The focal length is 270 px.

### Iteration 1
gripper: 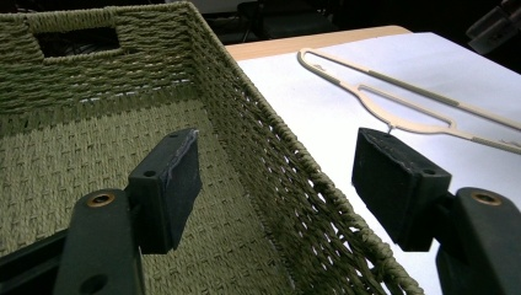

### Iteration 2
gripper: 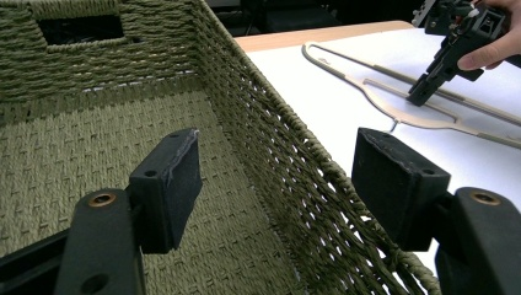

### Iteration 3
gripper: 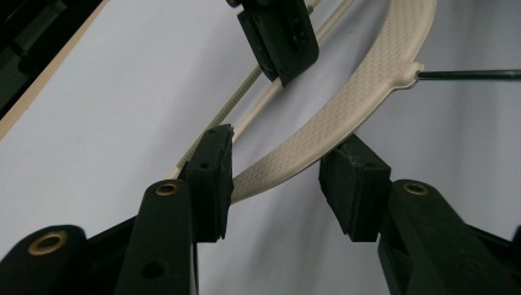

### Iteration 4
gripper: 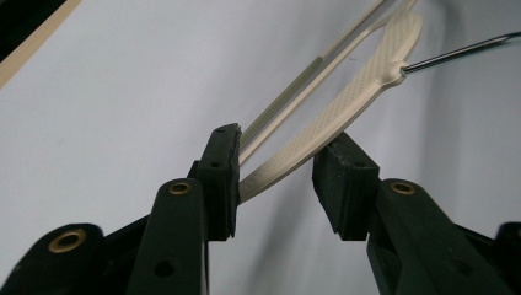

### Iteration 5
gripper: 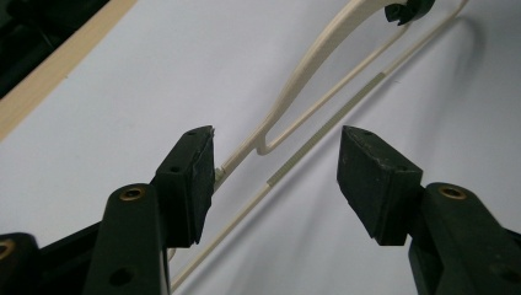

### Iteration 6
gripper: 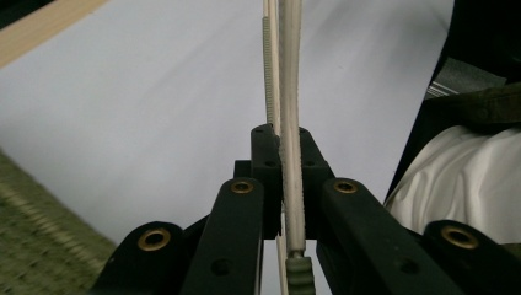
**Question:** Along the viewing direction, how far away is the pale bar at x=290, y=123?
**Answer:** 3.0 inches

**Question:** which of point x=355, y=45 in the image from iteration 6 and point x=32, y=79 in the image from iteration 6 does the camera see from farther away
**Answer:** Point x=355, y=45 in the image from iteration 6

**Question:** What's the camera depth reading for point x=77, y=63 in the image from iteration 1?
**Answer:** 12.4 inches

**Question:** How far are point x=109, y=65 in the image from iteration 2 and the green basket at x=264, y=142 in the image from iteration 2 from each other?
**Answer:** 9.6 inches

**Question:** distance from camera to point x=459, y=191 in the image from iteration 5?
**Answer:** 2.9 inches

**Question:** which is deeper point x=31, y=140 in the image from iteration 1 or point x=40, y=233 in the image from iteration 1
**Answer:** Point x=31, y=140 in the image from iteration 1

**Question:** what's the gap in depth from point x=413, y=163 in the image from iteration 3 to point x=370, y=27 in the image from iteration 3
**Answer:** 2.3 inches

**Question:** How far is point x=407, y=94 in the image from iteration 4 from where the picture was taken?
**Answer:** 7.8 inches

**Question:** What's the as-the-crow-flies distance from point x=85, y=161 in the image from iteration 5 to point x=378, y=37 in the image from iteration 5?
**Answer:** 13.3 inches

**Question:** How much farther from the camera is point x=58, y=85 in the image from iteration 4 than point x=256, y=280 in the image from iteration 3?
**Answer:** 5.5 inches

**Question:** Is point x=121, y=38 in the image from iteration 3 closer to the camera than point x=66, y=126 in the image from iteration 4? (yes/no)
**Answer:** No

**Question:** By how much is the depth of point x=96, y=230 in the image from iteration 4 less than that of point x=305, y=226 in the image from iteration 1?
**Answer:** 4.8 inches

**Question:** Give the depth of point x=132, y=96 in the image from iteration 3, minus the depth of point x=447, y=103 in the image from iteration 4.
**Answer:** 3.3 inches

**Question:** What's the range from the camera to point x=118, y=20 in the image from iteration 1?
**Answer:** 11.9 inches

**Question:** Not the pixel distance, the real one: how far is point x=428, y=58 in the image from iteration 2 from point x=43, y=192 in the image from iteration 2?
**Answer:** 25.5 inches

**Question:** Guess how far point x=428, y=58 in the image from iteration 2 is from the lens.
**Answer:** 20.9 inches

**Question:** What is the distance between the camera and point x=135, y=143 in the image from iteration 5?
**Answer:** 10.7 inches

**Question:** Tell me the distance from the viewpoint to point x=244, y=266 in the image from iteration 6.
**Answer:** 2.1 inches

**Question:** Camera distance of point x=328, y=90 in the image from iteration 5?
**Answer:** 10.5 inches

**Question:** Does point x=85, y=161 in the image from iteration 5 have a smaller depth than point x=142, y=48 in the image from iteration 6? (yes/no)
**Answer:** Yes

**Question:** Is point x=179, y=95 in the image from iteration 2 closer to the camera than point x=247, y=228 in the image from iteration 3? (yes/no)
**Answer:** No

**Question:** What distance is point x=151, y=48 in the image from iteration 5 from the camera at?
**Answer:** 13.3 inches

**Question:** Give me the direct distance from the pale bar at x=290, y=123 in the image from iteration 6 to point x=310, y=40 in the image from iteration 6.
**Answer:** 14.8 inches

